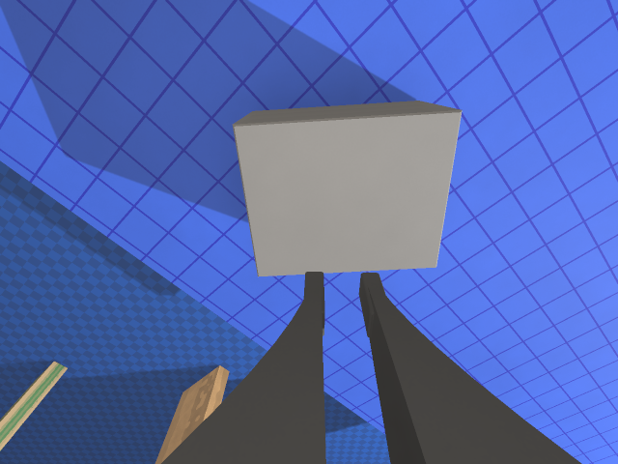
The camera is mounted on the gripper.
- The point at (324, 155) is how far from the camera?
[A] 228 millimeters
[B] 140 millimeters
[C] 86 millimeters
- [B] 140 millimeters
- How distant is the box at (347, 186) from the point at (209, 159)?
[A] 53 millimeters
[B] 14 millimeters
[C] 103 millimeters
[D] 27 millimeters
- [C] 103 millimeters
- Could you tell me how far apart the point at (32, 416) and the point at (343, 412) really are?
[A] 1615 millimeters
[B] 465 millimeters
[C] 3011 millimeters
[D] 866 millimeters
- [A] 1615 millimeters
